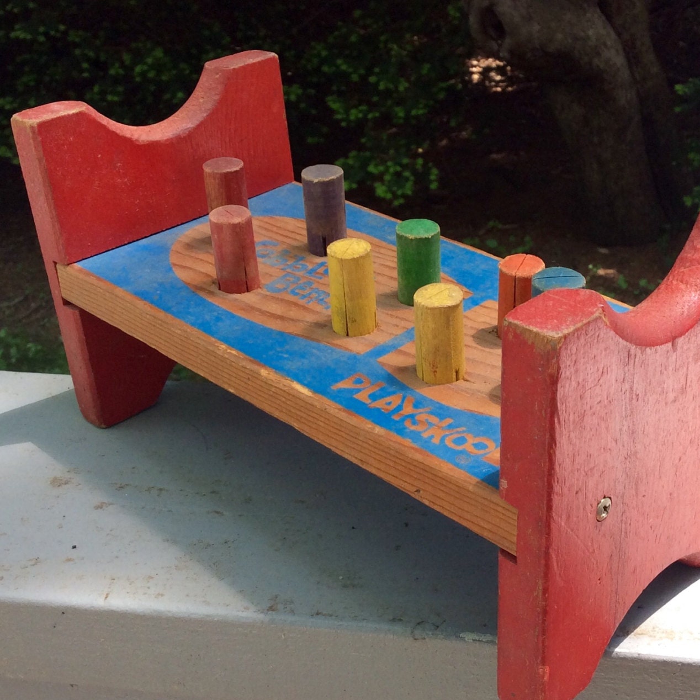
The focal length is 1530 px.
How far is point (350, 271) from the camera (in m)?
0.509
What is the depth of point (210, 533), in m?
0.559
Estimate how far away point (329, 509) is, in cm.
57.1
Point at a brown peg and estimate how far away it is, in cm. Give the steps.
Pixel: (324, 206)
Edge pixels: (323, 164), (324, 256)
Size in the image = sqrt((324 - 323)^2 + (256 - 164)^2) = 92 px
Actual size ≈ 3.4 cm
Distance from the camera = focal length * actual size / size in the image = 1530 * 3.4 / 92 = 56.5 cm
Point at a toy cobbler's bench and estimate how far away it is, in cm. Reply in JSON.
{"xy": [476, 445], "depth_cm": 46.4}
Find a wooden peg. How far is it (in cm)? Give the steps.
Pixel: (439, 333)
Edge pixels: (437, 282), (440, 382)
Size in the image = sqrt((440 - 437)^2 + (382 - 282)^2) = 100 px
Actual size ≈ 3.2 cm
Distance from the camera = focal length * actual size / size in the image = 1530 * 3.2 / 100 = 49.0 cm
